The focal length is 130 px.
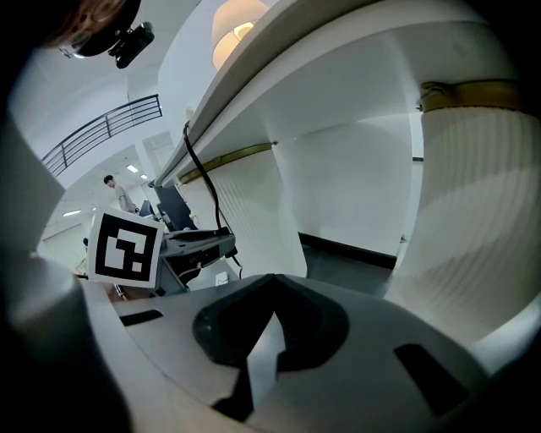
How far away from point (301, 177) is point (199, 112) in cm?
67.0

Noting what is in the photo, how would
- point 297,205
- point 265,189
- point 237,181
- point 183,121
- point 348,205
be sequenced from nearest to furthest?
1. point 237,181
2. point 265,189
3. point 348,205
4. point 297,205
5. point 183,121

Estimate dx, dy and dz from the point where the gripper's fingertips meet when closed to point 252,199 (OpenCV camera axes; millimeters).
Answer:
(-60, -97, 286)

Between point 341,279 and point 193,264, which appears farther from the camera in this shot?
point 341,279

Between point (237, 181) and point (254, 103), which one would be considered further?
point (237, 181)

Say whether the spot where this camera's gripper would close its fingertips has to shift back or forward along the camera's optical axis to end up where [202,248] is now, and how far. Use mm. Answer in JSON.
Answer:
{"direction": "forward", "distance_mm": 43}

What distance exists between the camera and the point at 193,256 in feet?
0.461

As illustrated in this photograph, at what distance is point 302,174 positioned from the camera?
0.696 meters

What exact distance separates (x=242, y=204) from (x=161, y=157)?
5612 millimetres

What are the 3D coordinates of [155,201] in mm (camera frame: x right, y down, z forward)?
(-2932, -284, 2491)

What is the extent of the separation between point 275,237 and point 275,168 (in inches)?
10.06

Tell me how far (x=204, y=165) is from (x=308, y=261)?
790mm

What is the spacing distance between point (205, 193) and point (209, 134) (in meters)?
0.255

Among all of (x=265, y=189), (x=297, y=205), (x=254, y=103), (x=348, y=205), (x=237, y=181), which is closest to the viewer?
(x=254, y=103)

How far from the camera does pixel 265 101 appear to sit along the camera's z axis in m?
0.085

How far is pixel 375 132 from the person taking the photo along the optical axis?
35.3 cm

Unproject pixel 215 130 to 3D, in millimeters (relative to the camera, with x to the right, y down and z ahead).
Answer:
(-64, -92, 121)

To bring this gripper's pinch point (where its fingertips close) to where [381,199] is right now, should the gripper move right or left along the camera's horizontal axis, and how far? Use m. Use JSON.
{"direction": "right", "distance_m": 0.477}

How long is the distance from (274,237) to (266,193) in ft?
0.545

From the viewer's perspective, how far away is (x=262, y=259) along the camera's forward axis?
476 mm

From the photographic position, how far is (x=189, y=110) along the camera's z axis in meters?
1.096

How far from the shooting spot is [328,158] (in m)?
0.545

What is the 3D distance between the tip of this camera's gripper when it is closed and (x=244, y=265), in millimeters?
424

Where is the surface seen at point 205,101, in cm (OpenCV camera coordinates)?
(-5.6, -9.2, 7.8)

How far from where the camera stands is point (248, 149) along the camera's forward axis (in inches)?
14.03

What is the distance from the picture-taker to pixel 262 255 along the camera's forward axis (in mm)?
471

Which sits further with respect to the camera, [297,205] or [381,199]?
[297,205]
